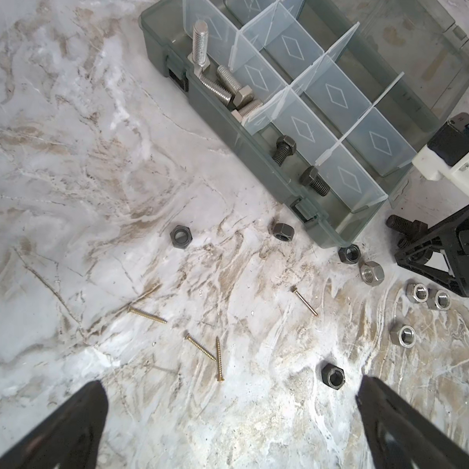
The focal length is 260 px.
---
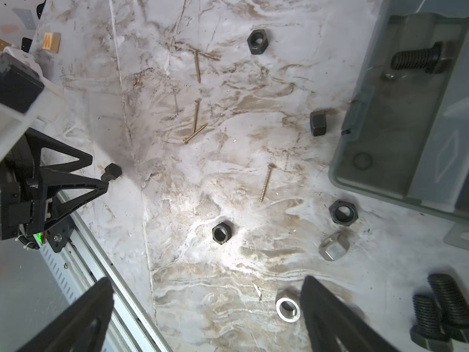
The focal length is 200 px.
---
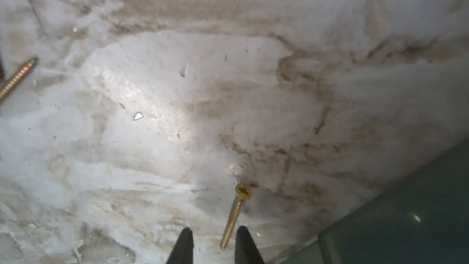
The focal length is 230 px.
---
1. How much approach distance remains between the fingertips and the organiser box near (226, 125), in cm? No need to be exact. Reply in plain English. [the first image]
The organiser box near (226, 125): 24 centimeters.
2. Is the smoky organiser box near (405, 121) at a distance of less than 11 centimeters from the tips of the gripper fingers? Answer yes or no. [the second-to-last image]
no
